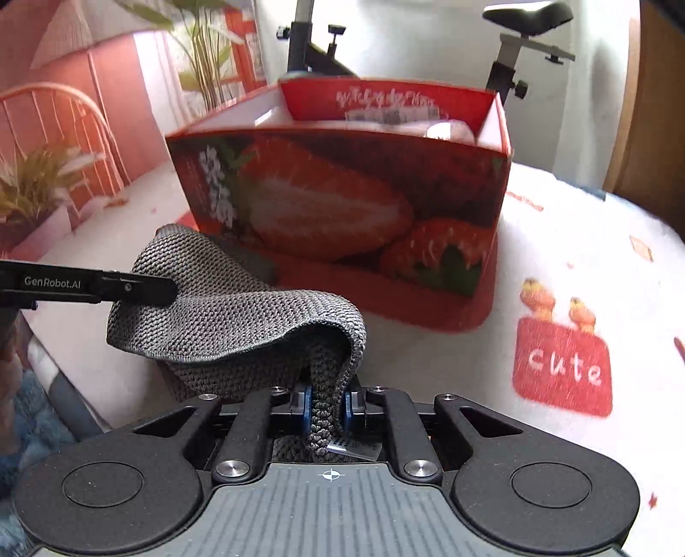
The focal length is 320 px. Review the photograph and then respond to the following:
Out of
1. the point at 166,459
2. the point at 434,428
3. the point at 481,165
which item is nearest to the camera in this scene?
the point at 166,459

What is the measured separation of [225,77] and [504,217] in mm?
704

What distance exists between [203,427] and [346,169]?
0.185m

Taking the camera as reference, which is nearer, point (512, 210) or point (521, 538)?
point (521, 538)

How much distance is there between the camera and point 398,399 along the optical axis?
0.326 feet

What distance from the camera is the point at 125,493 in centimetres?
4.6

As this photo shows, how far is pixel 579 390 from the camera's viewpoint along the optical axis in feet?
0.561

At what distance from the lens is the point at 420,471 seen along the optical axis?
0.199 ft

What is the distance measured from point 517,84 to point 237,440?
893 mm

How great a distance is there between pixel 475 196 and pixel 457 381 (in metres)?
0.120

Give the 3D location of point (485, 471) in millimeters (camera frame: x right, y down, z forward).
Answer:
(34, 38, 57)

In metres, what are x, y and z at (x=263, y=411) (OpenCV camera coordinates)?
(-0.019, 0.033, 0.089)

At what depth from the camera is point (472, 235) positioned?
7.90 inches

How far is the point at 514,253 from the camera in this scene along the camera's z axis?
27.3 cm

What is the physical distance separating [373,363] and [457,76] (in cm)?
105.7

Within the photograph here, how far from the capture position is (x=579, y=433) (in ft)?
0.494

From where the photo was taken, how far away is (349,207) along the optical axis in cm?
23.1

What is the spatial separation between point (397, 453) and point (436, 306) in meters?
0.189

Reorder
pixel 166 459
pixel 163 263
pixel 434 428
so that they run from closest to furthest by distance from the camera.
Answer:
pixel 166 459
pixel 434 428
pixel 163 263

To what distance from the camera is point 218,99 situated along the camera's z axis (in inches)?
24.68

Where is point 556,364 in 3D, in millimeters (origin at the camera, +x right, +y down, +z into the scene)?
(168, 49, 189)

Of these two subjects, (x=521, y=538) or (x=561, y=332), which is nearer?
(x=521, y=538)
